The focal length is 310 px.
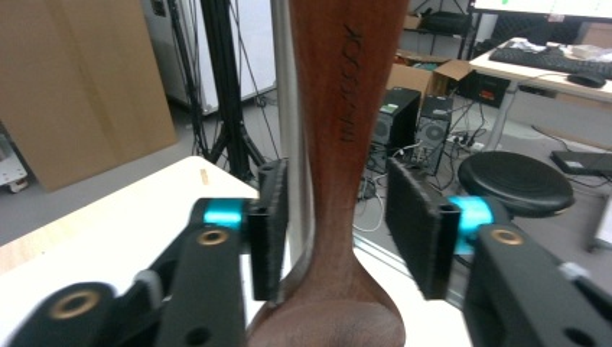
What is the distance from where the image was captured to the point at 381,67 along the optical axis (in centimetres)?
6.7

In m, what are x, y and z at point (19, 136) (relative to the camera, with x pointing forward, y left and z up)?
(1.444, 1.328, 0.168)

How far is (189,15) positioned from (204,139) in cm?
57.5

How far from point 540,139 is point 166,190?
2.342 m

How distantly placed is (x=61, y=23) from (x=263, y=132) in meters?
1.200

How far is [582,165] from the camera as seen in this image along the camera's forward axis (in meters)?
1.726

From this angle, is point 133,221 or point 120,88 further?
point 120,88

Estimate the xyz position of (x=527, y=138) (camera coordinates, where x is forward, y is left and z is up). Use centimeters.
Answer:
(207.0, -147.2, 23.1)

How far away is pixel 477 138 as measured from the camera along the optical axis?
1.982 meters

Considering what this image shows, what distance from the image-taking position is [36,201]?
1.577 meters

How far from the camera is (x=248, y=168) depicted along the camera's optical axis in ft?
5.303

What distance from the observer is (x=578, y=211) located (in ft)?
4.892

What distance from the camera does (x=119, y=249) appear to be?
1.591 ft

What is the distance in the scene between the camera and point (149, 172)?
5.814 feet

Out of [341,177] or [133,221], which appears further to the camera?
[133,221]

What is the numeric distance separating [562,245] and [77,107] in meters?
2.316

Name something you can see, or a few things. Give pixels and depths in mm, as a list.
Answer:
- wooden spoon (347,145): 78 mm

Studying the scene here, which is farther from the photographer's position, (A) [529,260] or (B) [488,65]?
(B) [488,65]
